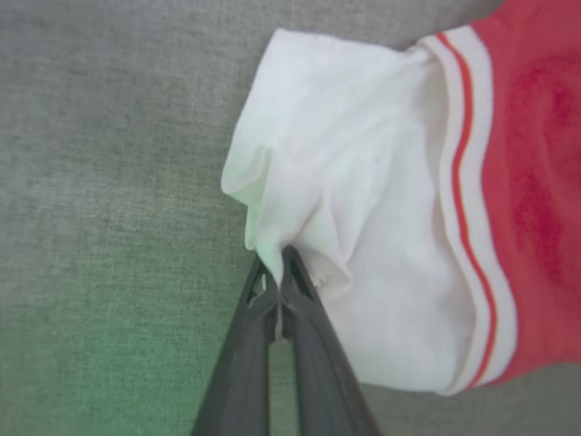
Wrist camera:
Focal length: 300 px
What is the direct line distance between the surface at [196, 302] and the surface at [82, 265] (cm)? A rough figure will do.
=> Close to 4 cm.
Can you estimate how far the surface at [162, 116] is from the surface at [85, 87] (cm)? A rough figure will do.
=> Somewhere around 2 cm.
What's the 3D distance the surface at [69, 286] to the surface at [13, 250] (cm)? A rough figure will do.
=> 2 cm
From the camera, how far is the surface at [196, 302] (cm)? A rough figure will do.
=> Depth: 10 cm.
Camera distance of the surface at [69, 286] (cm)? A rough figure will do.
=> 9 cm from the camera.
How far away from the viewer does the surface at [162, 116] sit (cm)? A rough figure will do.
=> Around 9 cm.
Can you tell how far the surface at [13, 250] is from the camera (cm)? A rough figure will do.
=> 8 cm or so.
What depth does the camera see the surface at [82, 265] at (cm)? A rough figure will do.
=> Roughly 9 cm from the viewpoint.
